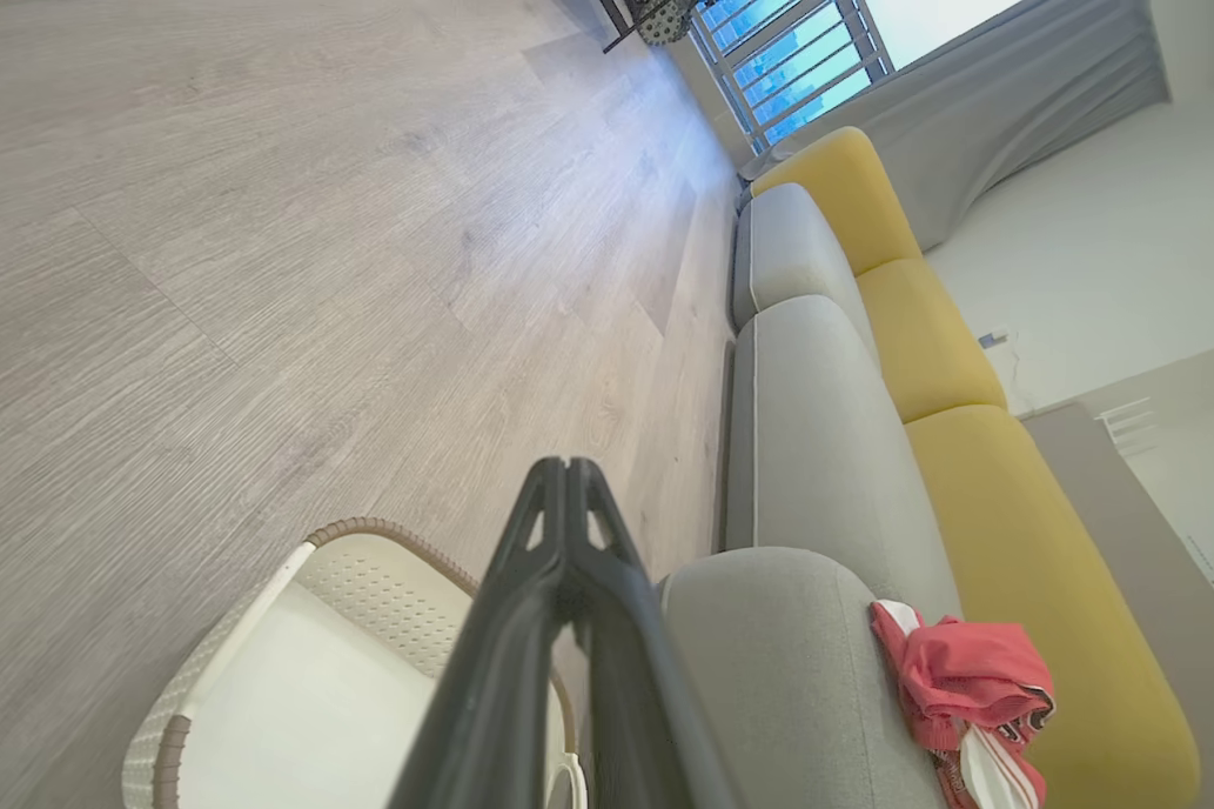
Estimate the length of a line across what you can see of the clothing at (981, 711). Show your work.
Real size ≈ 14.0 cm
Edges: (913, 736), (1052, 687)
Apparent size = √((1052 − 913)² + (736 − 687)²) = 147 px
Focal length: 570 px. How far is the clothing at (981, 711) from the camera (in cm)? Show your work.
Distance from the camera = focal length × real size / apparent size = 570 × 14.0 / 147 = 54.3 cm
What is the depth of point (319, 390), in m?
0.61
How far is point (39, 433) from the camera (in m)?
0.41
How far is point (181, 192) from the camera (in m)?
0.57
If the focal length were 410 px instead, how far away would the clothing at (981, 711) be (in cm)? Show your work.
Distance from the camera = focal length × real size / apparent size = 410 × 14.0 / 147 = 39.0 cm
